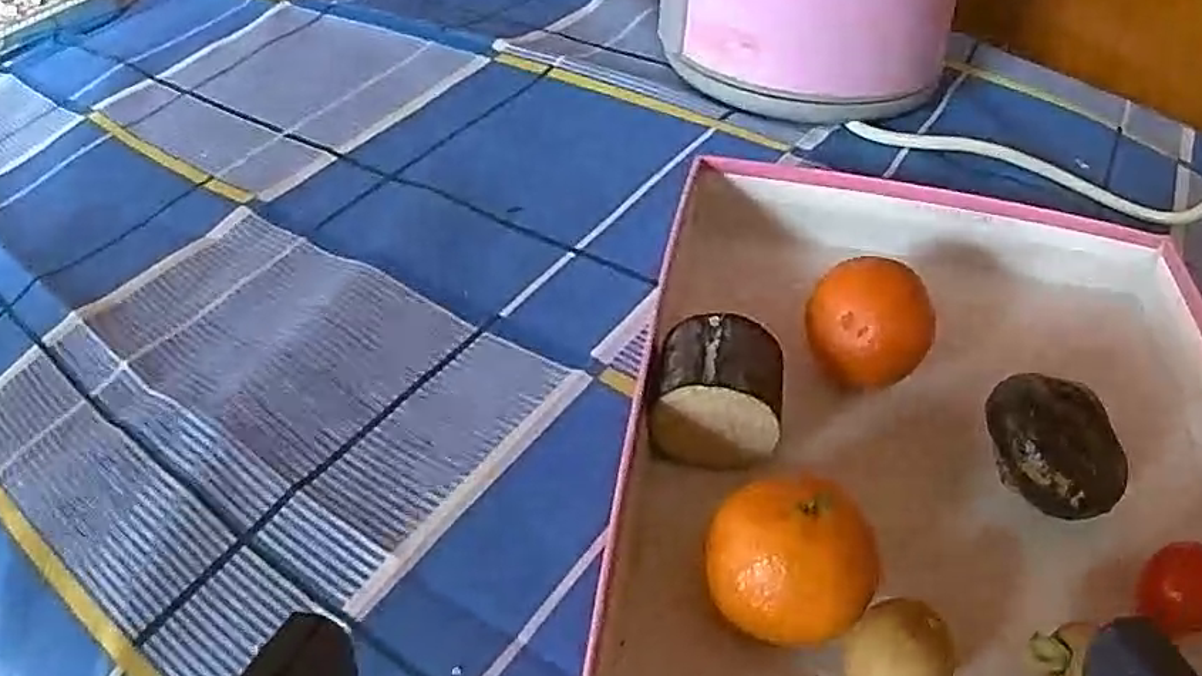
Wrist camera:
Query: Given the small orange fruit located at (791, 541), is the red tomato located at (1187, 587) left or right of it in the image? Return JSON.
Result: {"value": "right"}
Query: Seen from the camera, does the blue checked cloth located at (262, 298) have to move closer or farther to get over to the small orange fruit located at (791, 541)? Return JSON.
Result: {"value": "closer"}
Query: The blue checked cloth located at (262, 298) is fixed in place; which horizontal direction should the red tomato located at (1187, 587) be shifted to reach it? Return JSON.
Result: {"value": "left"}
